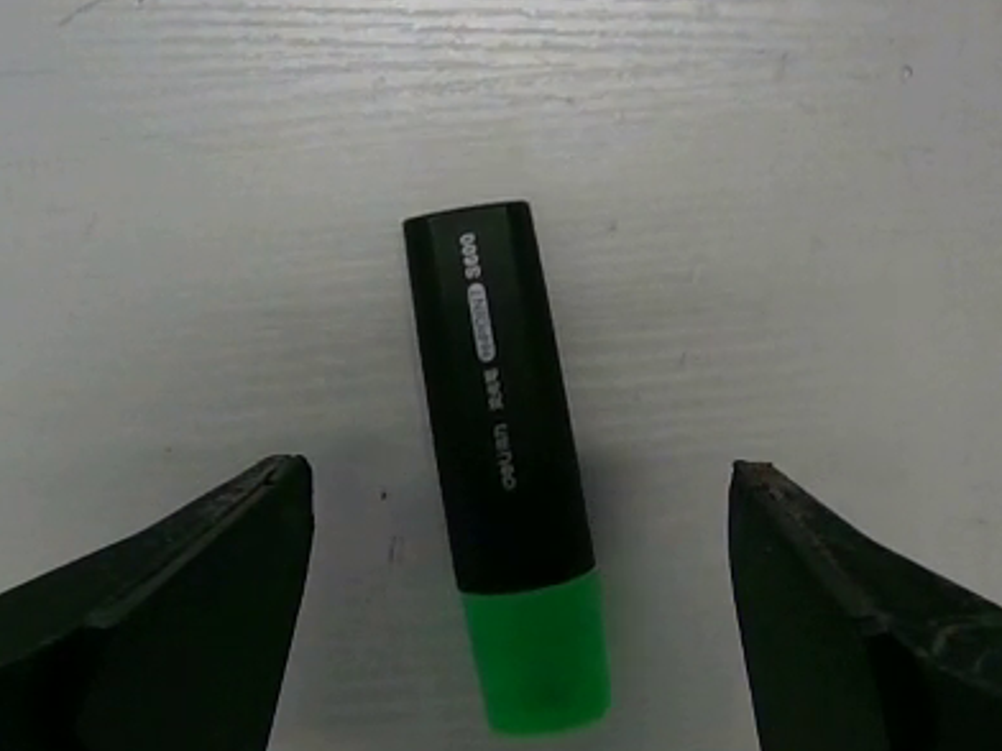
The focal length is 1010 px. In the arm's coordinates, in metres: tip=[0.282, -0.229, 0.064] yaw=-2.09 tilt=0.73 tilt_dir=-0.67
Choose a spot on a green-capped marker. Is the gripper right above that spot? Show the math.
Green-capped marker: pixel (499, 486)
Going straight down, the gripper lands at: (496, 425)
Error right in the picture: about 0.000 m
Error up in the picture: about -0.012 m
Picture right, in the arm's axes = (cos(yaw), sin(yaw)) = (cos(-2.09), sin(-2.09)) = (-0.496, -0.868)
Picture up, in the arm's axes = (-sin(yaw), cos(yaw)) = (0.868, -0.496)
Move = error right * picture right + error up * picture up = 0.000 * (-0.496, -0.868) + (-0.012) * (0.868, -0.496) = (-0.010, 0.006) m
Goal = tip + move = (0.282, -0.229) + (-0.010, 0.006) = (0.272, -0.223) m
Distance to move = sqrt((-0.010)^2 + 0.006^2) = 0.012 m
Lined up (within 0.02 m)? 0.012 < 0.02, so yes
